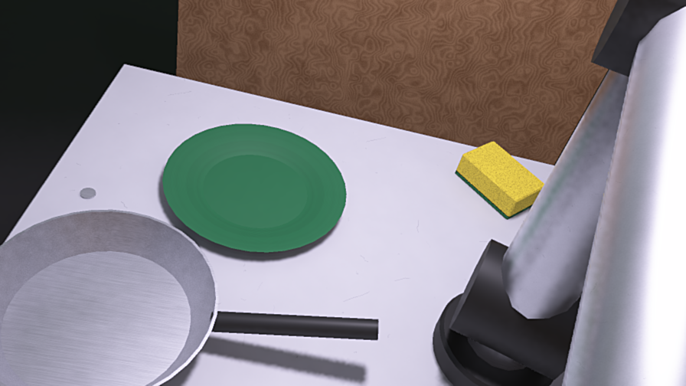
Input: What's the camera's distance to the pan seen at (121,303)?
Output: 71 centimeters
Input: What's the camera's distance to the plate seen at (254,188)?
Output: 87 centimeters
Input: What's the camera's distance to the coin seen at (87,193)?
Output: 81 centimeters
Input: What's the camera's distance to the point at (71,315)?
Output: 69 centimeters
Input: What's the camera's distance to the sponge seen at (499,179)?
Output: 93 centimeters
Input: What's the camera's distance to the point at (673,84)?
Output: 38 centimeters
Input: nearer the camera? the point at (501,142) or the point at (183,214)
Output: the point at (183,214)
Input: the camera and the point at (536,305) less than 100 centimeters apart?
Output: yes
